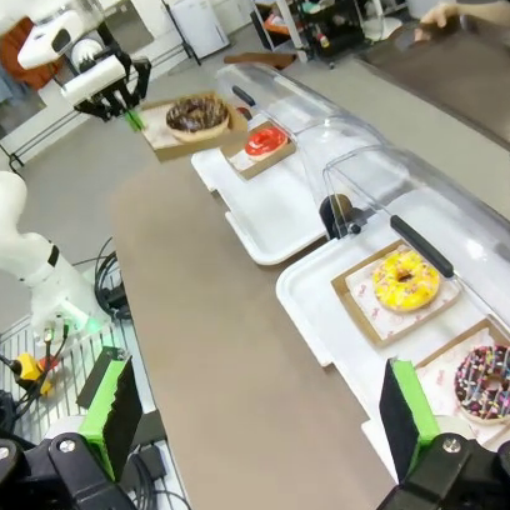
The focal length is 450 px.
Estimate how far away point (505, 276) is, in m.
0.36
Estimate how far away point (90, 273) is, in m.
1.18
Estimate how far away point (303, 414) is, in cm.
55.7
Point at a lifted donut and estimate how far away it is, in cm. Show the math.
Position in the image: (198, 114)
Edge pixels: (166, 123), (228, 114)
Span in the image = sqrt((228 - 166)^2 + (123 - 114)^2) = 63 px
Physical span ≈ 9.0 cm
Depth = focal length * physical span / span in the image = 450 * 9.0 / 63 = 64.3 cm
